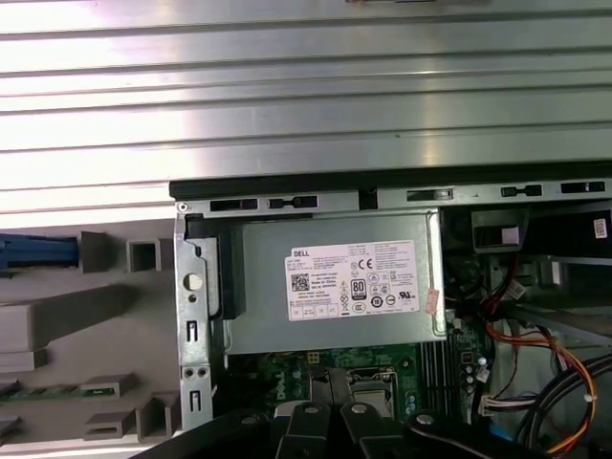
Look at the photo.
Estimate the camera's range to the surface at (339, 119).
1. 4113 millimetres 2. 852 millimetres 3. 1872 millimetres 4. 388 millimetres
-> 4.
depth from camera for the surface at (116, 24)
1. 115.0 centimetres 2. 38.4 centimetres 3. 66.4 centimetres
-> 2.
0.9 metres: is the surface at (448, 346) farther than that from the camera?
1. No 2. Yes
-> 1.
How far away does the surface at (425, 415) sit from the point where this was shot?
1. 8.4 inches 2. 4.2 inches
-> 2.
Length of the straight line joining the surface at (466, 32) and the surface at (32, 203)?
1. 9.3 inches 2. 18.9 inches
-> 2.
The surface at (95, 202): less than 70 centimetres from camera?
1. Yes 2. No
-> 1.
